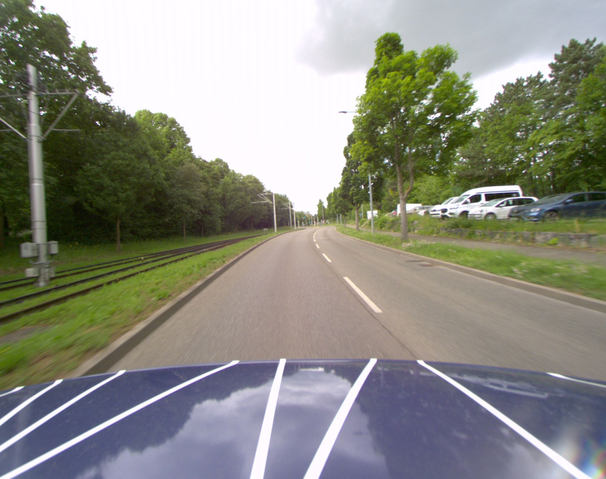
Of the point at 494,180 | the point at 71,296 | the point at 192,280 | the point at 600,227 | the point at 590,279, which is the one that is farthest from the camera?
the point at 494,180

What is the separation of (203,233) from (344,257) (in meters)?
36.5

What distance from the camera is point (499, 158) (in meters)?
31.0

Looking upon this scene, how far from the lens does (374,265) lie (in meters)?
10.6

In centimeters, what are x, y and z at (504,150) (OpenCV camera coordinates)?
(2158, -967, 3026)

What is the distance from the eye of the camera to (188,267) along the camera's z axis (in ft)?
32.1

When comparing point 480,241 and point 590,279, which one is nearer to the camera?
point 590,279

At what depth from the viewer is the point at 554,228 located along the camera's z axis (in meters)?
10.9

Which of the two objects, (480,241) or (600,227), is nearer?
(600,227)

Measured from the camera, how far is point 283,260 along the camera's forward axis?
12.0m

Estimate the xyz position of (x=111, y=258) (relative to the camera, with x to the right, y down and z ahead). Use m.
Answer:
(-13.81, 1.36, 18.25)

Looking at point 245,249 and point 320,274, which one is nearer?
point 320,274

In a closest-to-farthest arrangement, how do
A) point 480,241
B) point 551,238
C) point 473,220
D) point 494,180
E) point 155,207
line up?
point 551,238 < point 480,241 < point 473,220 < point 155,207 < point 494,180

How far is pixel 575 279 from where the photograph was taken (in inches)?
236

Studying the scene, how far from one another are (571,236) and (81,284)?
17925 millimetres

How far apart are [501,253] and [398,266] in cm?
391

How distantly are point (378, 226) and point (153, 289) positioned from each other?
30.1 metres

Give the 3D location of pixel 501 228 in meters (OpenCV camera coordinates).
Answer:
(9.50, -0.55, 13.78)

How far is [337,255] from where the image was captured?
13.9 metres

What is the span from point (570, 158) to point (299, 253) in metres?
29.9

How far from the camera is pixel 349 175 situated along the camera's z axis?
89.3ft

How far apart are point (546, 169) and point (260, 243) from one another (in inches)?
1075

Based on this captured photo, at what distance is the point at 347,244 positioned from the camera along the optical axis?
19974mm
